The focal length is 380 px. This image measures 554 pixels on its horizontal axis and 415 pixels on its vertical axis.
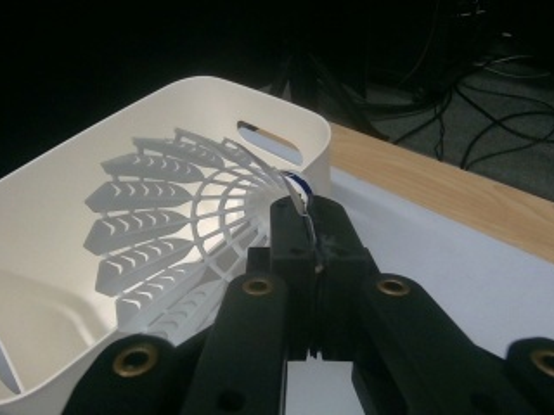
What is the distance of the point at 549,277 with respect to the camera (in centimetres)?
32.1

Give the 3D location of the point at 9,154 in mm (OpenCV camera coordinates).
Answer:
(-760, -150, 1040)

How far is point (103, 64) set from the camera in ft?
3.619

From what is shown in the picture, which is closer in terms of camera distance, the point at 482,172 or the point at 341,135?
the point at 341,135

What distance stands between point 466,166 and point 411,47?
19.02 inches

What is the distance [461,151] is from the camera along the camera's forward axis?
1388mm

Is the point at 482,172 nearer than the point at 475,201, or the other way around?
the point at 475,201

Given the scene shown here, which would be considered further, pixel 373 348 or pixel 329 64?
pixel 329 64

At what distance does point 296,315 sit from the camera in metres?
0.083

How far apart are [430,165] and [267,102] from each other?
0.833 feet

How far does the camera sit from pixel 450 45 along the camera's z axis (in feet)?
4.909

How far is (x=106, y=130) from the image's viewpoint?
0.317 meters

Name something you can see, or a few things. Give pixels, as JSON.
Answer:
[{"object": "white plastic shuttlecock", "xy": [177, 208]}]

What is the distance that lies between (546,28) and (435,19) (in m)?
0.599

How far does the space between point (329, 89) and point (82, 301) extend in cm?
134.2

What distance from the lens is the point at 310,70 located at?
1.505 m

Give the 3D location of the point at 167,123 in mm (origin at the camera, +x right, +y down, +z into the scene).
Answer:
(-105, -80, 357)

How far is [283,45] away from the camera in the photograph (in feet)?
4.852
